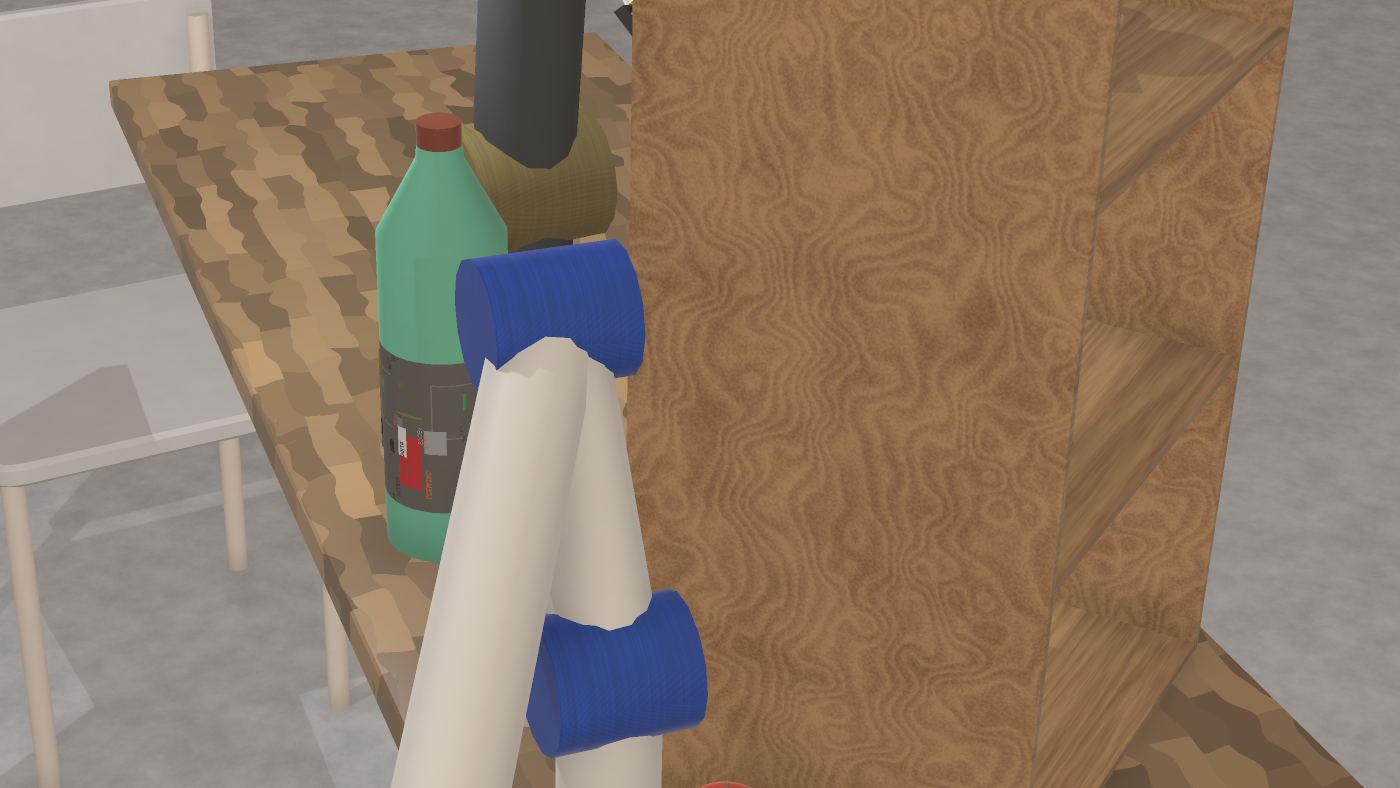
Give me the range from the camera to the surface at (412, 409). (Unit: meters) Round it. Number only.
=> 1.6
Need depth of the surface at (674, 332) from the camera. (Unit: meters) Round it. Number only.
=> 1.3
Let me know the depth of the bottle at (425, 332). (Unit: meters) Round it. Number only.
=> 1.6
From where this photo was taken, how far away is the surface at (843, 752) (meters)? Round it. Number only.
=> 1.3
Of the surface at (1105, 579) and the surface at (832, 426), which is a longer way from the camera?
=> surface at (1105, 579)
How far apart, point to point, are the surface at (1105, 579) and the surface at (674, 332) (meters)? Round it. Number only.
=> 0.4
Tell me how far it is between the bottle at (425, 332) and the surface at (553, 776). (Unit: meters) Round it. Number only.
=> 0.3
Depth of the surface at (553, 776) from the viewer (meters)? Round it. Number only.
=> 1.4
